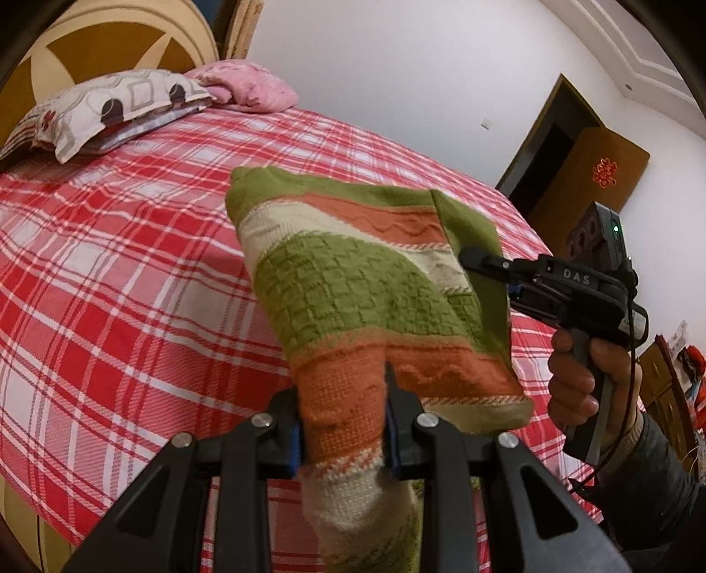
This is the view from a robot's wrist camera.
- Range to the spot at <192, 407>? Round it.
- That's 0.16 meters.
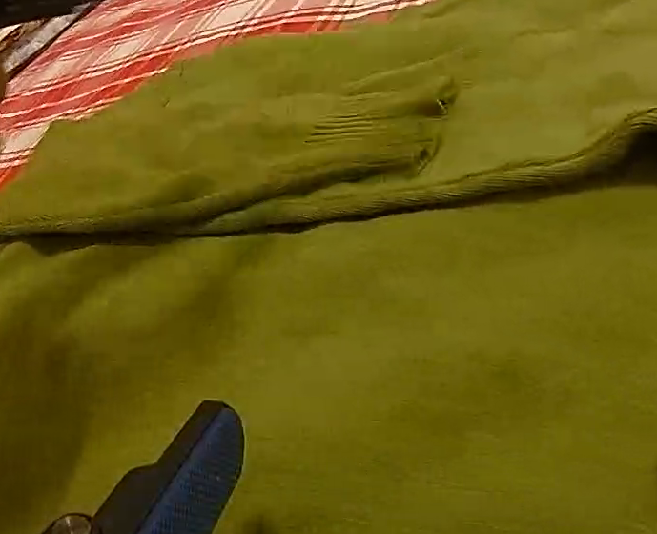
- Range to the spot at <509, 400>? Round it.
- That's 0.14 meters.
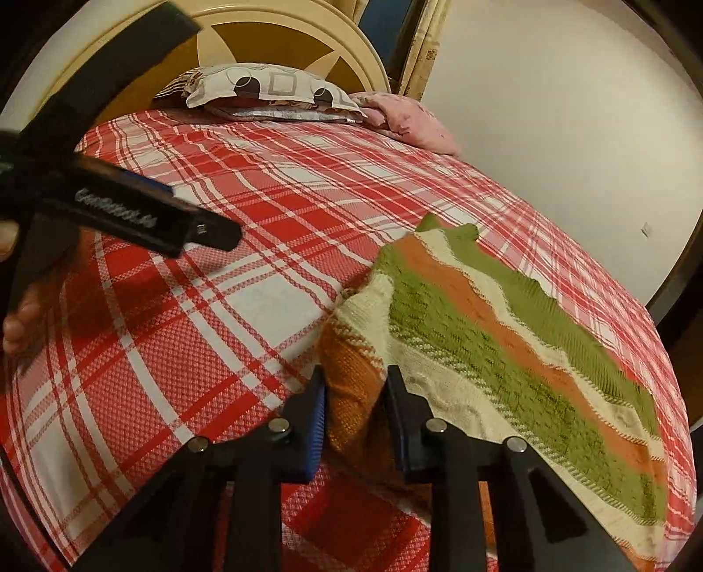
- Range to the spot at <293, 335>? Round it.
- That's 0.14 meters.
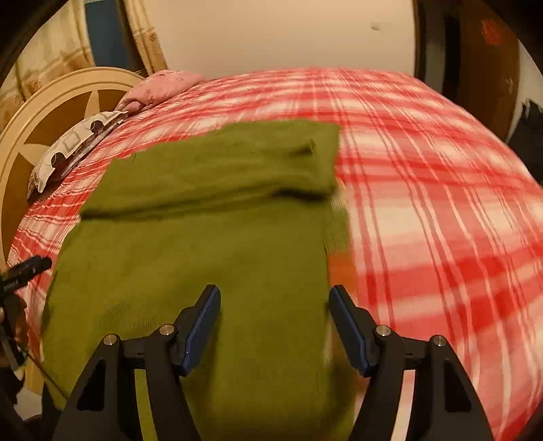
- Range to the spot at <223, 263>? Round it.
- That's 0.16 meters.
